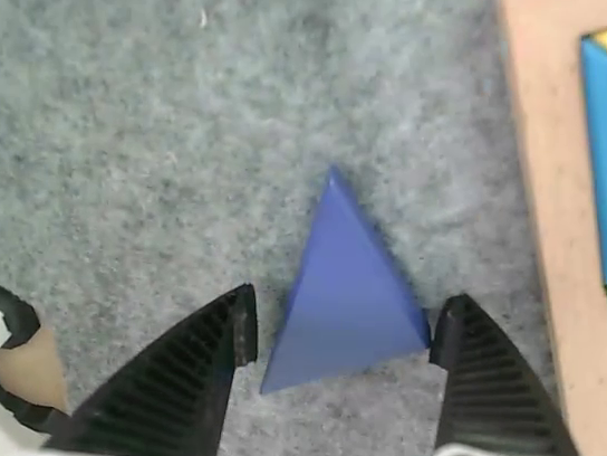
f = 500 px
- Distance between the dark blue triangle seen at <343, 273> and the spot at pixel <348, 98> please
Use millimeters.
- 36 mm
- Estimate the distance that separates the spot at pixel <289, 30> and the spot at pixel <340, 134>. Use millimeters.
- 22 mm
- What is the distance between the camera and the dark blue triangle seen at <343, 273> in millimeters?
- 107 mm
- Checking: how far is the spot at pixel <348, 98> from my camera right now in millimeters?
- 97 mm
- Depth check: which is nearer the camera, the spot at pixel <289, 30> or the spot at pixel <265, 407>?
- The spot at pixel <289, 30>
